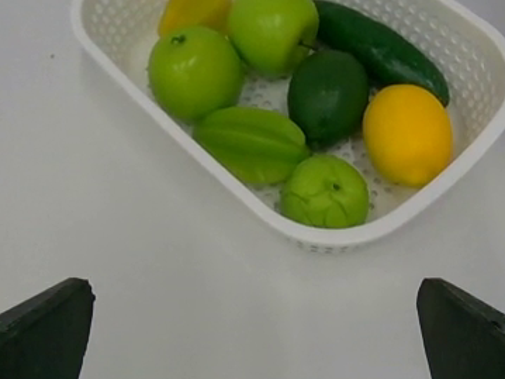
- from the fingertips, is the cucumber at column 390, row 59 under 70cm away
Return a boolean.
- True
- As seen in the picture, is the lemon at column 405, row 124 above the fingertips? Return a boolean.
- True
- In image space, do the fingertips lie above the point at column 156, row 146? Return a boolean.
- False
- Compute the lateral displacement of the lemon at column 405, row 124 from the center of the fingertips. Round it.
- Right: 11cm
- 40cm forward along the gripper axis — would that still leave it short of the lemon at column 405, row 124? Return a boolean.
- False
